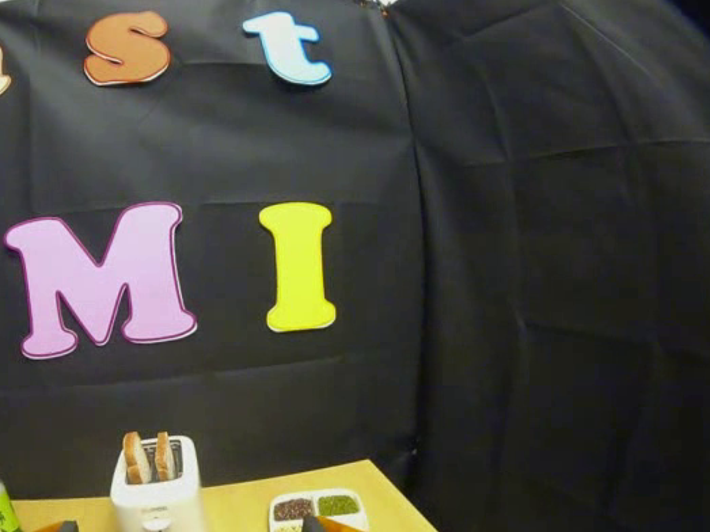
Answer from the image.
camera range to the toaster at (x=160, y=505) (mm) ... 422
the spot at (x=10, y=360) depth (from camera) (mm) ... 624
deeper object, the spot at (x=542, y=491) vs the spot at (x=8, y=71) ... spot at (x=542, y=491)
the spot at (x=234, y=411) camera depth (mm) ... 832
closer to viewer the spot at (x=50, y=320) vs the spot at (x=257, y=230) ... spot at (x=50, y=320)
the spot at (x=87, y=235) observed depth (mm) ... 720
